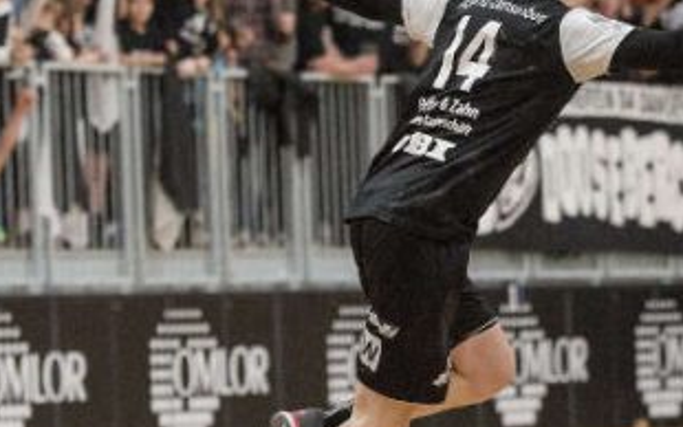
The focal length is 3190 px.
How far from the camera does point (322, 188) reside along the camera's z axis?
22783 mm

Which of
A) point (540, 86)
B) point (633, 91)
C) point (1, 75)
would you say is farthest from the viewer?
point (633, 91)

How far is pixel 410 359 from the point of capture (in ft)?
28.7

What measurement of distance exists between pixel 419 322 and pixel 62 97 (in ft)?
39.6

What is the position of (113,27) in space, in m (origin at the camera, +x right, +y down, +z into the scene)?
(-1.50, -1.23, 21.07)

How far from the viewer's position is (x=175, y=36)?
21398 mm

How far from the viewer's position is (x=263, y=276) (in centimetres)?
2245

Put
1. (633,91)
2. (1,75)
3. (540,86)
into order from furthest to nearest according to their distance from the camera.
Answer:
(633,91), (1,75), (540,86)

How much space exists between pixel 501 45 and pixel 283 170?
13.7 metres

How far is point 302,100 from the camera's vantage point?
22289 mm

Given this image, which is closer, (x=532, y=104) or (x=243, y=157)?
(x=532, y=104)

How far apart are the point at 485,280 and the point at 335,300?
1.73m

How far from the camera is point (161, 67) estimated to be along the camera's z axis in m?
21.2

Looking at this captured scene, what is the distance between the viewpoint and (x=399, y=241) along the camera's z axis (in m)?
8.73

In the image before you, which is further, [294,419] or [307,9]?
[307,9]

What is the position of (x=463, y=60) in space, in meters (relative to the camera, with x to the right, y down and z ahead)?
(0.34, -0.42, 8.81)

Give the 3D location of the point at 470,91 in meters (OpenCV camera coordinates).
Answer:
(0.35, -0.34, 8.79)

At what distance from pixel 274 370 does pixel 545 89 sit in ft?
45.5

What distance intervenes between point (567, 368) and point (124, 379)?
16.6ft

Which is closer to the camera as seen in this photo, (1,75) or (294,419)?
(294,419)

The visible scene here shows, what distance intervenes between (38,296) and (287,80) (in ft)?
8.23

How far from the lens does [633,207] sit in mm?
26080

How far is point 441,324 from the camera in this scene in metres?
8.78
